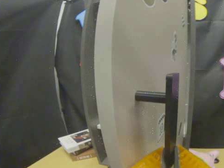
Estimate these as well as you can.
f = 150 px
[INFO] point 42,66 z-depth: 121.6 cm.
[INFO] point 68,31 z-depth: 126.0 cm.
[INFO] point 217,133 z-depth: 79.6 cm.
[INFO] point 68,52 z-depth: 125.3 cm.
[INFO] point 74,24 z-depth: 124.2 cm.
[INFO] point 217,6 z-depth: 71.6 cm.
